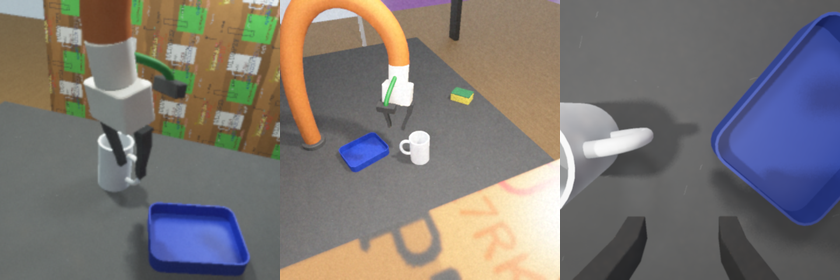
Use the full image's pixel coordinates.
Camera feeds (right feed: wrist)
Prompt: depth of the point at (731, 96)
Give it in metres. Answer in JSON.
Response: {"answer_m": 0.22}

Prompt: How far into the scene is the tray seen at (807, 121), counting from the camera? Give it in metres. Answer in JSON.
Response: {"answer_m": 0.23}

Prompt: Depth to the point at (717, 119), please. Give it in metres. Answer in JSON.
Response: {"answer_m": 0.22}

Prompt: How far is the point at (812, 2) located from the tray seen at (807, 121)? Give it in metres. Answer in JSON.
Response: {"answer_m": 0.11}

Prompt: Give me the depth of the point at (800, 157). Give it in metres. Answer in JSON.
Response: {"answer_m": 0.23}

